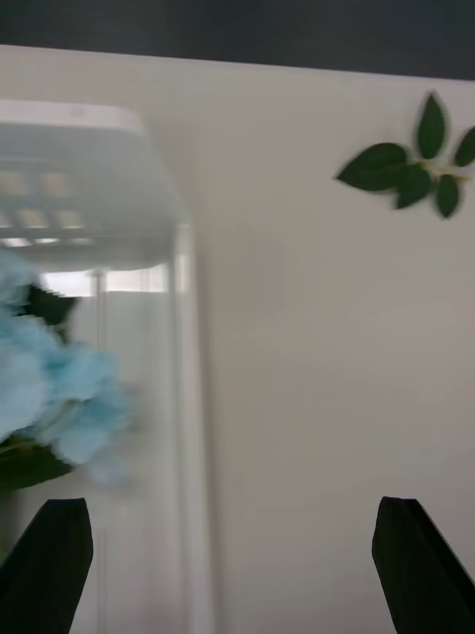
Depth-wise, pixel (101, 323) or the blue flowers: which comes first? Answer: Looks like the blue flowers.
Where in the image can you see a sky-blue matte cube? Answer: I'd need a view that shows the sky-blue matte cube, and this one doesn't.
